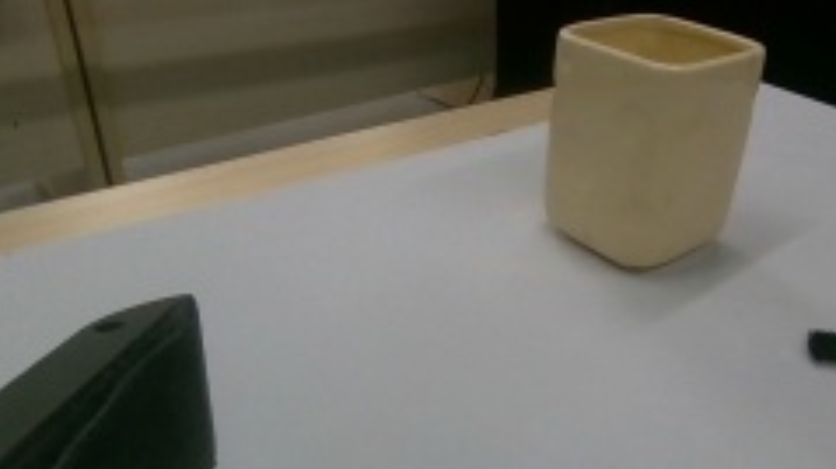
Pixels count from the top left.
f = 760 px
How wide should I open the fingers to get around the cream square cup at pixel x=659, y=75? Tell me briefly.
Somewhere near 10.1 centimetres.
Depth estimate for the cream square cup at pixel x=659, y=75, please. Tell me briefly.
Maybe 33.7 centimetres.
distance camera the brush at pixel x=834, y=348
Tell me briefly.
Somewhere near 34.2 centimetres.
